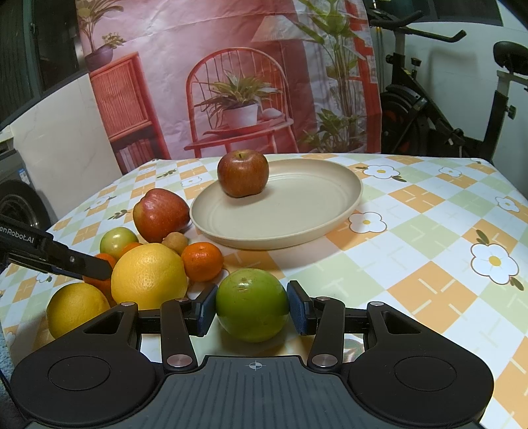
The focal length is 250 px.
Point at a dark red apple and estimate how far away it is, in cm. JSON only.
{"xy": [243, 172], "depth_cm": 29.1}
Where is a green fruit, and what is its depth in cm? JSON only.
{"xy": [251, 300], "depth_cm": 11.6}
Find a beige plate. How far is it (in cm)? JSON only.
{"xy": [307, 197], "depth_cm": 28.6}
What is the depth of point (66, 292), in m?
0.153
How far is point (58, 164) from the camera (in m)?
0.976
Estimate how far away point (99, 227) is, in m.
0.365
